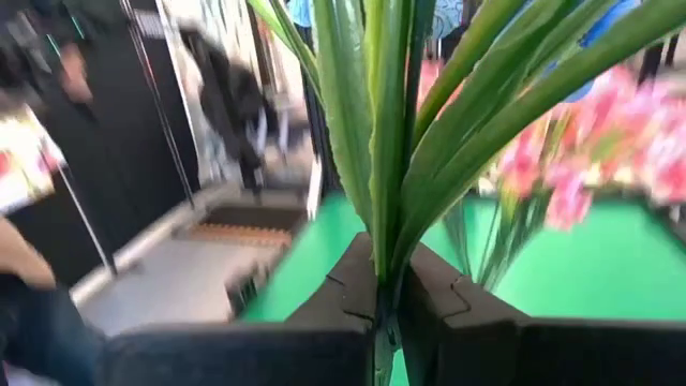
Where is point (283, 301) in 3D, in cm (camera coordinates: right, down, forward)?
(-10.4, 20.2, 63.3)

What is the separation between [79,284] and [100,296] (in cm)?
16.9

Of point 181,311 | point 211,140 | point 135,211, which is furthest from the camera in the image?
point 211,140

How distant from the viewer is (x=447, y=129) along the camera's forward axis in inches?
3.13

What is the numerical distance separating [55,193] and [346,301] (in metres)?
2.51

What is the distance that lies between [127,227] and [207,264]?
0.70m

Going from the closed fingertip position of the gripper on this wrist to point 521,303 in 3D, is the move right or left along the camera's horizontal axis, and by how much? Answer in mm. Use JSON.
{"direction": "right", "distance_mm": 283}

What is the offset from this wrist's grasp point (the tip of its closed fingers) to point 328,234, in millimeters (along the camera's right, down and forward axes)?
(-39, 82, 708)

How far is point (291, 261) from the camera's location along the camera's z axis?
739 mm

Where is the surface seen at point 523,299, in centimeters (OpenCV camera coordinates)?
(30.1, 17.8, 56.6)

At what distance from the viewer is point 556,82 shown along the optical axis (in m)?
0.07

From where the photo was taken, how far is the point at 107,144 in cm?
225.2

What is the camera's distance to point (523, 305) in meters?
0.56

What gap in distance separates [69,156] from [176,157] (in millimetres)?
886

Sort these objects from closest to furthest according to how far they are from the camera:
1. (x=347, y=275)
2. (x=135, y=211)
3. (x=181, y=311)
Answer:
(x=347, y=275) → (x=181, y=311) → (x=135, y=211)

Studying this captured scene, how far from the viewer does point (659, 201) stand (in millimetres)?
715

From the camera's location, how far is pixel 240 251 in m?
2.39

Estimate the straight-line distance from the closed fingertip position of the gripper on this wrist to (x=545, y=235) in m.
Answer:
0.73

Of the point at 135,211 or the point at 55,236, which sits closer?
the point at 55,236

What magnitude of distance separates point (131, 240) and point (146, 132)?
79.9 cm

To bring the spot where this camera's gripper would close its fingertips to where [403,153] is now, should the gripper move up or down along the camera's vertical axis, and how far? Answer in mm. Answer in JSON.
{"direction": "up", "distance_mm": 27}

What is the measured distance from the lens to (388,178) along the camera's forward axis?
3.23 inches

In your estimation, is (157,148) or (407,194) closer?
(407,194)

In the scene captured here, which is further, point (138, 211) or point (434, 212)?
point (138, 211)

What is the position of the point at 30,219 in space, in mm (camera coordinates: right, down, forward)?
(-1673, 151, 1854)

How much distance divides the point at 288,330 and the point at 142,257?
2.83 m

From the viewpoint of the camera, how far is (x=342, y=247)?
0.76 meters
